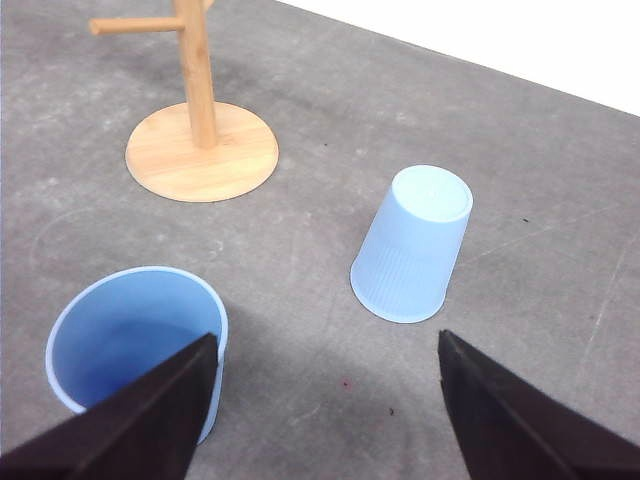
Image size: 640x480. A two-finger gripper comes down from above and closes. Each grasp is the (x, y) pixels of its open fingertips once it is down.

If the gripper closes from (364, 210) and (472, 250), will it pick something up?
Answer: Yes

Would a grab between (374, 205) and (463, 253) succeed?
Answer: Yes

